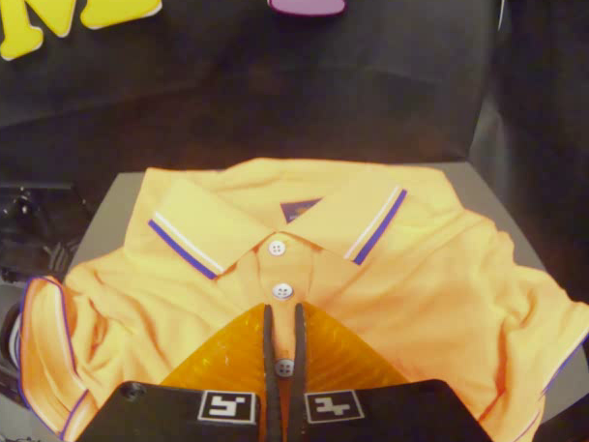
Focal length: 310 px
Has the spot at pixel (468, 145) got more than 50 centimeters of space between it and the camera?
yes
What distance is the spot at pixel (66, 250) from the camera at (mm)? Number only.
355
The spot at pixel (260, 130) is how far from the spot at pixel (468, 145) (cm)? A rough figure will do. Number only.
47
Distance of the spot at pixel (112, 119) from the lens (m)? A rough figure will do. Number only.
0.51
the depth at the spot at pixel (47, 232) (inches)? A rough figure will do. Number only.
13
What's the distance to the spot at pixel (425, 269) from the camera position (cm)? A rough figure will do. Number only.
17
